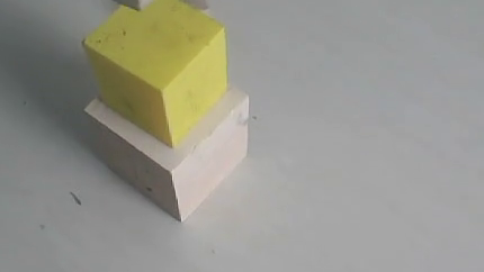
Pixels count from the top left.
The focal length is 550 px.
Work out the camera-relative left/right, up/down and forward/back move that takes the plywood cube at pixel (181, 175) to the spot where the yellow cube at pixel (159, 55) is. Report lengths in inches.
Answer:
0.2 in to the left; 2.6 in up; 2.1 in back
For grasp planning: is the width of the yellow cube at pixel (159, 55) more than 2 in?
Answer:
Yep
